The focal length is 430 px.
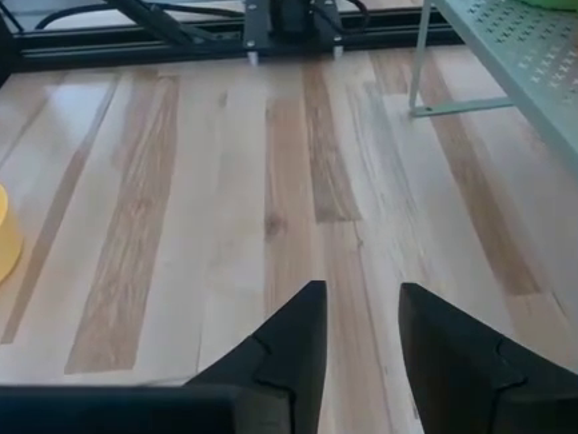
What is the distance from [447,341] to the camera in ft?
0.237

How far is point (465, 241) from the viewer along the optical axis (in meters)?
0.345

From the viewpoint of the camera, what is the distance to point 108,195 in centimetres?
41.5

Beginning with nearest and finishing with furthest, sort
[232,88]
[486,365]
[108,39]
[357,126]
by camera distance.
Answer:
[486,365] < [357,126] < [232,88] < [108,39]

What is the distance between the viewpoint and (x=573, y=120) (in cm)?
22.4

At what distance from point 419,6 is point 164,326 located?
548 mm

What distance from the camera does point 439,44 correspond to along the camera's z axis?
55.7 centimetres

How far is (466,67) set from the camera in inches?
20.34

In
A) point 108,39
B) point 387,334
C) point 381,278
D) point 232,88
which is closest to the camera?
point 387,334

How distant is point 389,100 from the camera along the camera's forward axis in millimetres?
481

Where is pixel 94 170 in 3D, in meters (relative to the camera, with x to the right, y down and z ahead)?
(-0.189, -0.045, 0.442)

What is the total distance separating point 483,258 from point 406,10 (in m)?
0.402

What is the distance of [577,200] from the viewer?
0.362 meters

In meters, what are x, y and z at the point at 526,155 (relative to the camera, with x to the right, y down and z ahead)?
(0.231, -0.060, 0.405)

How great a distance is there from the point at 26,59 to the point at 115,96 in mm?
148

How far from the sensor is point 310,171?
0.414m

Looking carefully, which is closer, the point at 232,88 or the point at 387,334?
the point at 387,334

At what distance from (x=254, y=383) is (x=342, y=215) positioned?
0.320m

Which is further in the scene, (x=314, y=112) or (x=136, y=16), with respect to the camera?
(x=136, y=16)

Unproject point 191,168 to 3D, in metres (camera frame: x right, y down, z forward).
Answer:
(-0.093, -0.046, 0.430)

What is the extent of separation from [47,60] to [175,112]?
0.210 m

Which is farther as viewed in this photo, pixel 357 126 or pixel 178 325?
pixel 357 126

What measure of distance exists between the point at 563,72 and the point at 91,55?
534mm
